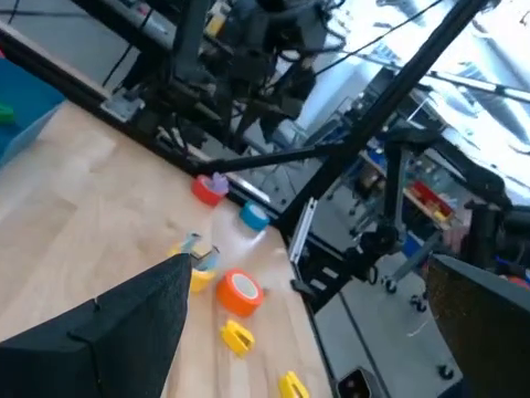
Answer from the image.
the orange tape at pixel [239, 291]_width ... 5.6 cm
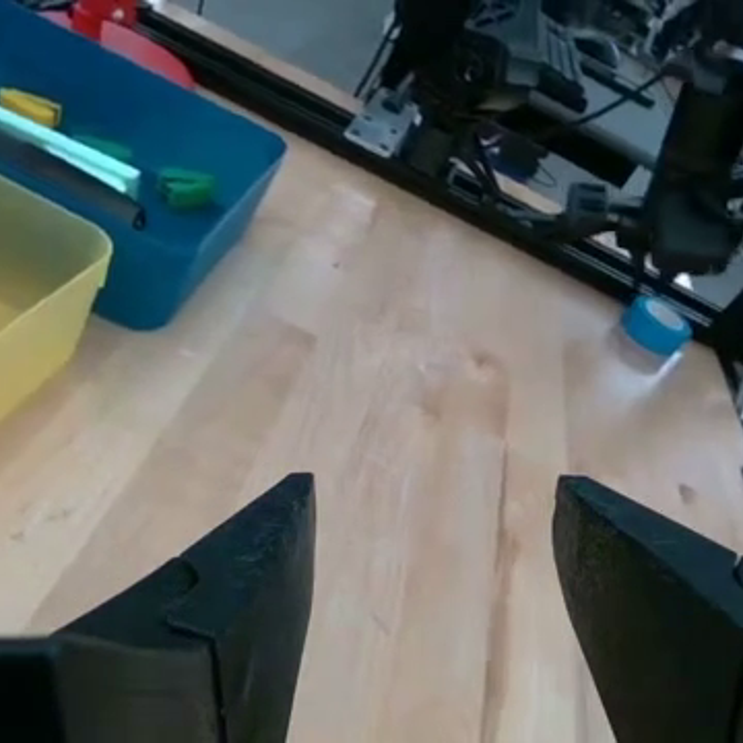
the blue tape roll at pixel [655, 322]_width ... 5.9 cm
